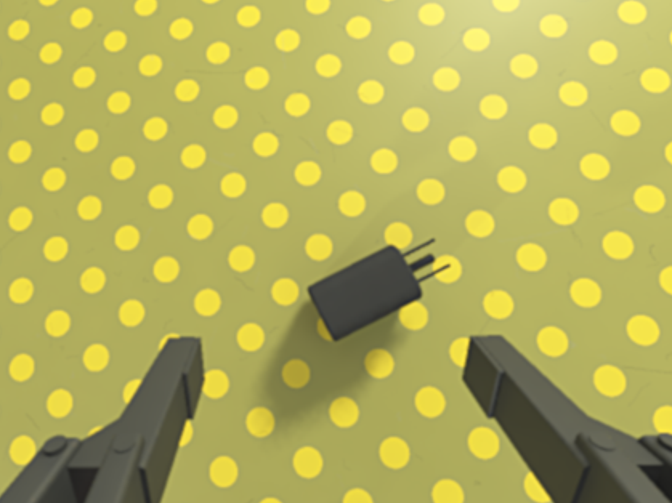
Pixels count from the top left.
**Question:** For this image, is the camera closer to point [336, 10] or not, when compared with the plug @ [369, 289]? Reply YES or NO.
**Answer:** NO.

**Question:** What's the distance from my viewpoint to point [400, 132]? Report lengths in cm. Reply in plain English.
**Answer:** Depth: 21.0cm.

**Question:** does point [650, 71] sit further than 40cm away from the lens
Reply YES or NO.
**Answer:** NO.

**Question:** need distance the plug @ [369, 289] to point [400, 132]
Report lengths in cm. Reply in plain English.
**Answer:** Close to 9.5cm.

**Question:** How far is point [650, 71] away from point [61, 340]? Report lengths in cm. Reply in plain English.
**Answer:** Roughly 33.4cm.

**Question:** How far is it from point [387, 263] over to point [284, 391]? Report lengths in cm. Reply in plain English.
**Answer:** Straight line: 8.0cm.

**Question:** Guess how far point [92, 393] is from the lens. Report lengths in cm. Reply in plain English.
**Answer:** Estimated at 17.6cm.

